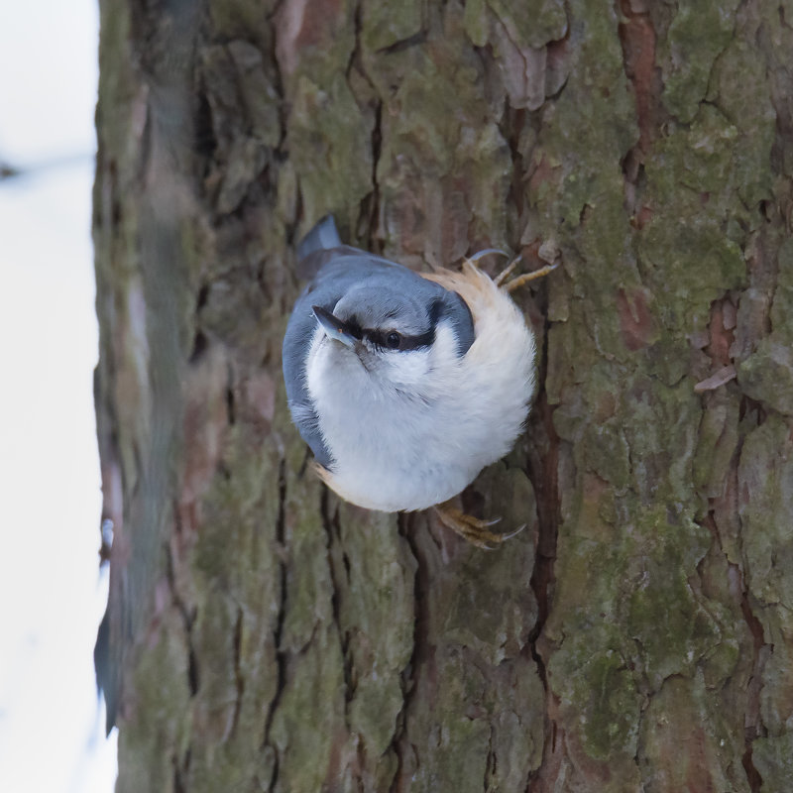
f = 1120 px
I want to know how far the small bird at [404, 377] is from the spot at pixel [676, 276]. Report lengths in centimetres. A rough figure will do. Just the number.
7
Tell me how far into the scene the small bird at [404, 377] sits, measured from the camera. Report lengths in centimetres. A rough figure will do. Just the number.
27
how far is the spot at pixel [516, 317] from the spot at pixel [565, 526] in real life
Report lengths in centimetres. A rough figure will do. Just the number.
5
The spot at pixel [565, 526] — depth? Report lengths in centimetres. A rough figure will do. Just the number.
28
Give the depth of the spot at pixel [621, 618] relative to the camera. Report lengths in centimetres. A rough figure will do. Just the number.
27
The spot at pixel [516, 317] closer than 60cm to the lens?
Yes.
